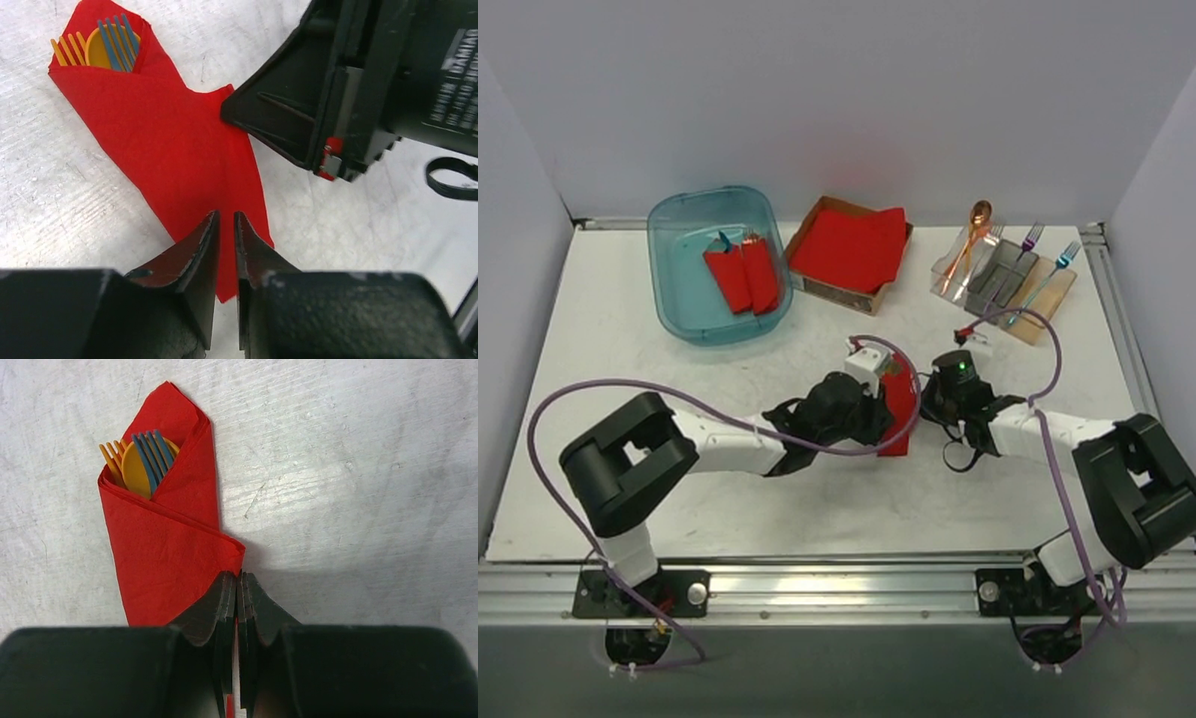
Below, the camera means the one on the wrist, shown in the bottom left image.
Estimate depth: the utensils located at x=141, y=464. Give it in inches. I'd estimate 6.3 inches.
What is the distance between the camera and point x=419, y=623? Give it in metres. Close to 0.133 metres.
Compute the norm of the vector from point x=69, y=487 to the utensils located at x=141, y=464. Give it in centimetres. Estimated: 8.3 centimetres.
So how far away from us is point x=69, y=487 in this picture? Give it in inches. Roughly 8.2 inches.
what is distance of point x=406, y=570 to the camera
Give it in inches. About 5.2 inches.
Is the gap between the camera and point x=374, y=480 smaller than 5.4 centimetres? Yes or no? No
